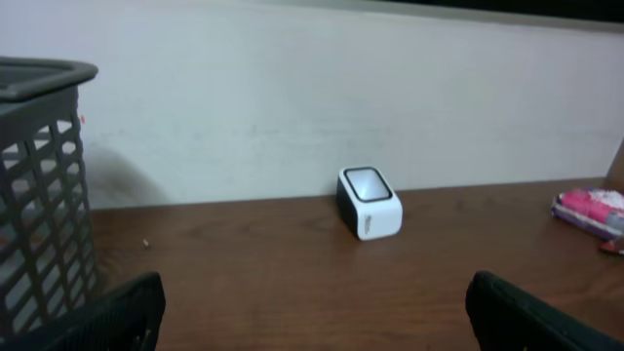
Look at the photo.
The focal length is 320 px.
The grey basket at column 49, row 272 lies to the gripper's left.
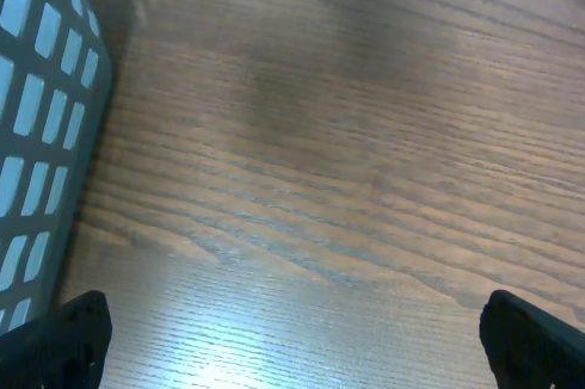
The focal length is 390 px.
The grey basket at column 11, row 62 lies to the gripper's left.
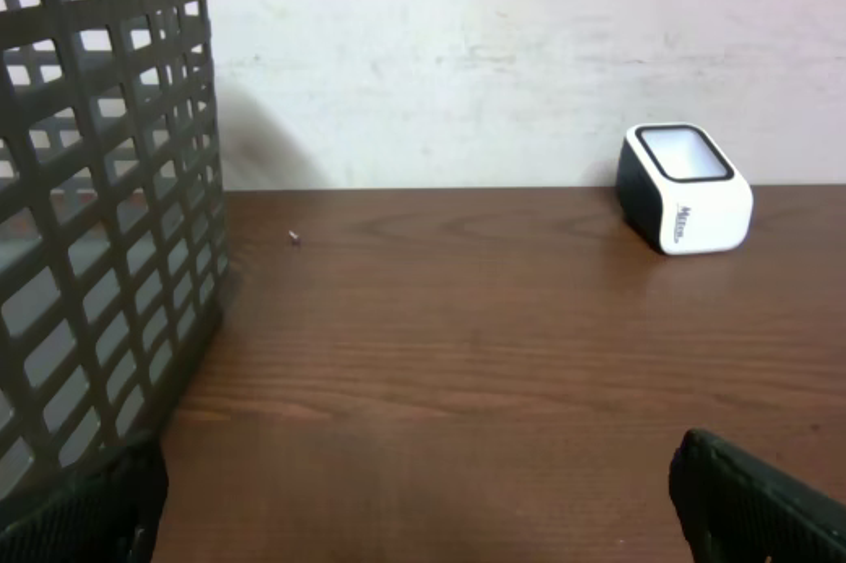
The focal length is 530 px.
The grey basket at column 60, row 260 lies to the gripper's left.
